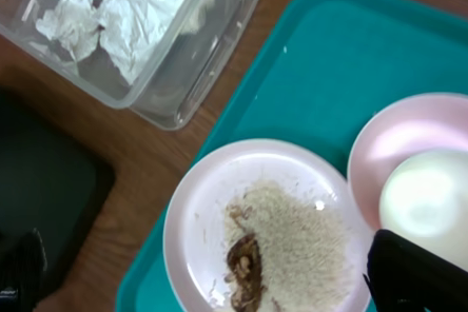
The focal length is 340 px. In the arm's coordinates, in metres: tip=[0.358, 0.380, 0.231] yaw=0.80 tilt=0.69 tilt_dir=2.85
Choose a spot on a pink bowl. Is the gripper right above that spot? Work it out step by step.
Pink bowl: at (431, 121)
Going straight down, the gripper lands at: (295, 202)
Offset right in the image ≈ 0.106 m
Offset up in the image ≈ 0.064 m
Image right, in the arm's axes = (cos(yaw), sin(yaw)) = (cos(0.80), sin(0.80)) = (0.697, 0.717)
Image up, in the arm's axes = (-sin(yaw), cos(yaw)) = (-0.717, 0.697)
Move = offset right × image right + offset up × image up = 0.106 × (0.697, 0.717) + 0.064 × (-0.717, 0.697) = (0.028, 0.121) m
New position = tip + move = (0.358, 0.380) + (0.028, 0.121) = (0.386, 0.501) m
Distance to move = √(0.028² + 0.121²) = 0.124 m
Lined up (within 0.02 m)? 0.124 ≥ 0.02, so no
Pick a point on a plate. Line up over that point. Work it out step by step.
Plate: at (251, 160)
Going straight down, the gripper lands at: (295, 202)
Offset right in the image ≈ -0.040 m
Offset up in the image ≈ 0.038 m
Image right, in the arm's axes = (cos(yaw), sin(yaw)) = (cos(0.80), sin(0.80)) = (0.697, 0.717)
Image up, in the arm's axes = (-sin(yaw), cos(yaw)) = (-0.717, 0.697)
Move = offset right × image right + offset up × image up = -0.040 × (0.697, 0.717) + 0.038 × (-0.717, 0.697) = (-0.055, -0.002) m
New position = tip + move = (0.358, 0.380) + (-0.055, -0.002) = (0.303, 0.378) m
Distance to move = √((-0.055)² + (-0.002)²) = 0.055 m
Lined up before moving (within 0.02 m)? 0.055 ≥ 0.02, so no
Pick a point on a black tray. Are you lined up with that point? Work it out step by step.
Black tray: at (10, 180)
Going straight down, the gripper lands at: (295, 202)
Offset right in the image ≈ -0.365 m
Offset up in the image ≈ 0.016 m
Image right, in the arm's axes = (cos(yaw), sin(yaw)) = (cos(0.80), sin(0.80)) = (0.697, 0.717)
Image up, in the arm's axes = (-sin(yaw), cos(yaw)) = (-0.717, 0.697)
Move = offset right × image right + offset up × image up = -0.365 × (0.697, 0.717) + 0.016 × (-0.717, 0.697) = (-0.266, -0.251) m
New position = tip + move = (0.358, 0.380) + (-0.266, -0.251) = (0.092, 0.129) m
Distance to move = √((-0.266)² + (-0.251)²) = 0.366 m
Lined up (within 0.02 m)? 0.366 ≥ 0.02, so no
